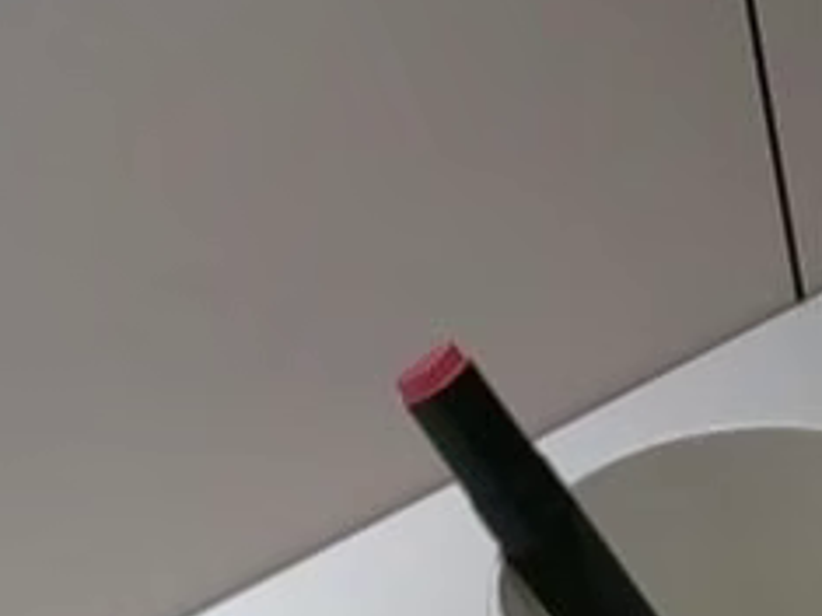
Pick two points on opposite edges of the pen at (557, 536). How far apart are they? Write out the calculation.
Physical size ≈ 1.7 cm
Opposite edges: (509, 573), (585, 516)
Size in the image = √((585 - 509)² + (573 - 516)²) = 95 px
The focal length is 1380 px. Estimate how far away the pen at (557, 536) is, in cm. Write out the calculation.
Distance = focal length × physical size / size in the image = 1380 × 1.7 / 95 = 24.7 cm
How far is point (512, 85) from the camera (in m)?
0.48
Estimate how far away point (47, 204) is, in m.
0.41
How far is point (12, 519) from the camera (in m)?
0.43
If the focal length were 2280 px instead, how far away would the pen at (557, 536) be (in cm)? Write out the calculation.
Distance = focal length × physical size / size in the image = 2280 × 1.7 / 95 = 40.8 cm
